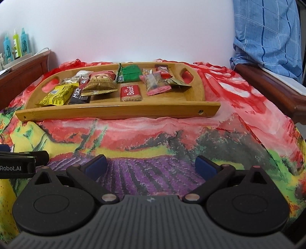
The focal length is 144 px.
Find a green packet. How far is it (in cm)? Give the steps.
Position in the image: (130, 73)
Opposite edges: (116, 73), (142, 74)
Size in pixels = √((142 − 116)² + (74 − 73)²) = 26 px
True size ≈ 5.7 cm
Distance = focal length × true size ÷ size in pixels = 144 × 5.7 ÷ 26 = 31.6 cm
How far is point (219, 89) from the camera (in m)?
0.295
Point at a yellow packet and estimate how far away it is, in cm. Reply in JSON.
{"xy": [57, 95], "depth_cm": 23.6}
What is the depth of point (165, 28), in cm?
54.2
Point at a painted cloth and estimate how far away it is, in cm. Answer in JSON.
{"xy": [172, 138], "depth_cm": 18.0}
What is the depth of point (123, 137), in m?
0.183
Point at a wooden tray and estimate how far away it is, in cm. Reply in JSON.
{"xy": [118, 111], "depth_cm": 19.8}
